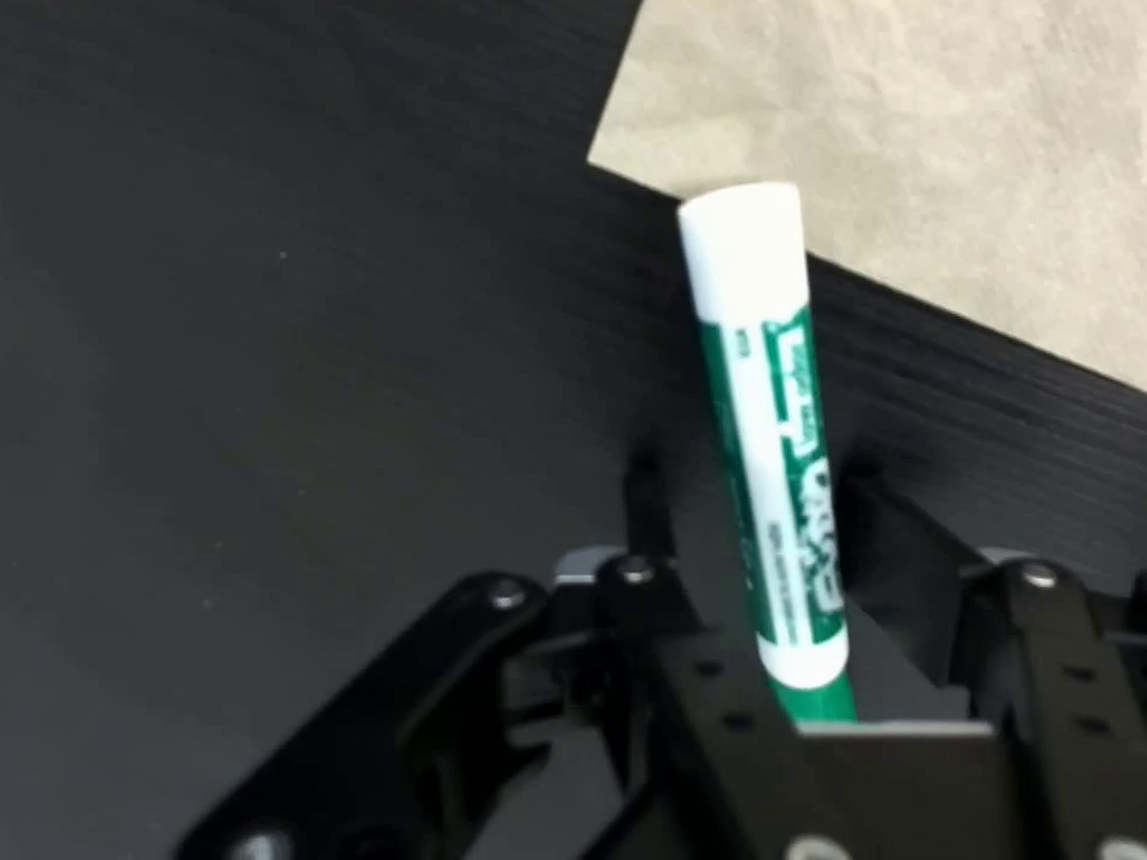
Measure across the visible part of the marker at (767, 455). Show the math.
Actual size ≈ 1.6 cm
Opposite edges: (726, 460), (826, 449)
Size in pixels = √((826 − 726)² + (460 − 449)²) = 101 px
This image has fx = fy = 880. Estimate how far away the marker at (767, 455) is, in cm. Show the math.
Depth = focal length × actual size ÷ size in pixels = 880 × 1.6 ÷ 101 = 13.9 cm
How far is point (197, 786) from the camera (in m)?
0.232
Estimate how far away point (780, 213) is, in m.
0.130
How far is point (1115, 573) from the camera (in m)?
0.171
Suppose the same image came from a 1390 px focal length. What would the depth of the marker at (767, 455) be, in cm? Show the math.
Depth = focal length × actual size ÷ size in pixels = 1390 × 1.6 ÷ 101 = 22.0 cm
